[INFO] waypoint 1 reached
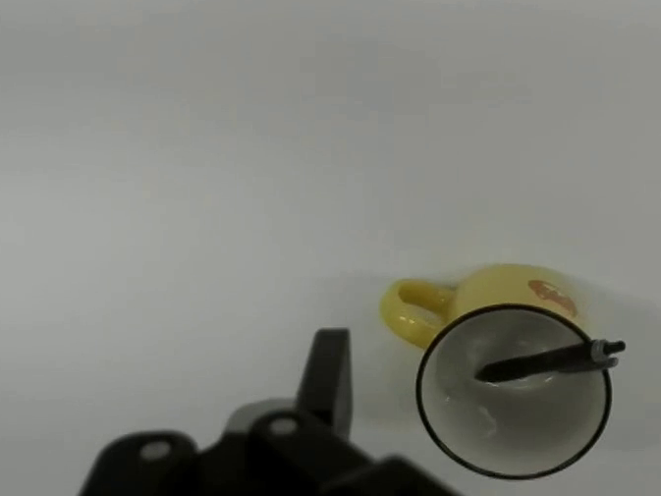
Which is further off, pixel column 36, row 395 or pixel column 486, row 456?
Pixel column 36, row 395.
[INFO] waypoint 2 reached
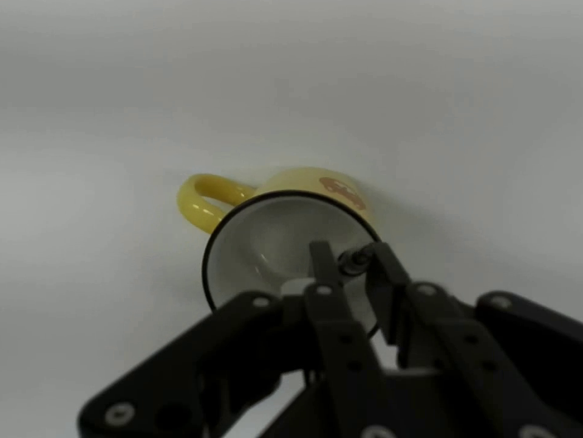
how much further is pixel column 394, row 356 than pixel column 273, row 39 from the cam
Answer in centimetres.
6.4 cm.
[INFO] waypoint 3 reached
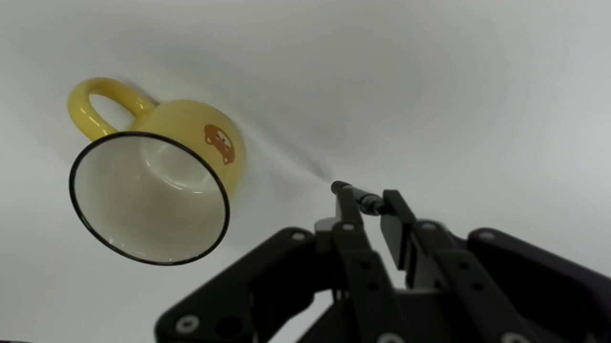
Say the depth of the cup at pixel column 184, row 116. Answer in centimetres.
23.1 cm.
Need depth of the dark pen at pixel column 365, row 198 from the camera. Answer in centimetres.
19.0 cm.
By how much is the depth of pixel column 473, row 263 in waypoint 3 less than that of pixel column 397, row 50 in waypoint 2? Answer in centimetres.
15.8 cm.
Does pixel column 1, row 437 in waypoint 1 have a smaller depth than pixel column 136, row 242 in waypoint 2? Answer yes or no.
No.
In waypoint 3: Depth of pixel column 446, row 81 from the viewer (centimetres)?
25.6 cm.
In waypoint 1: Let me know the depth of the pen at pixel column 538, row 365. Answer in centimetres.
35.9 cm.
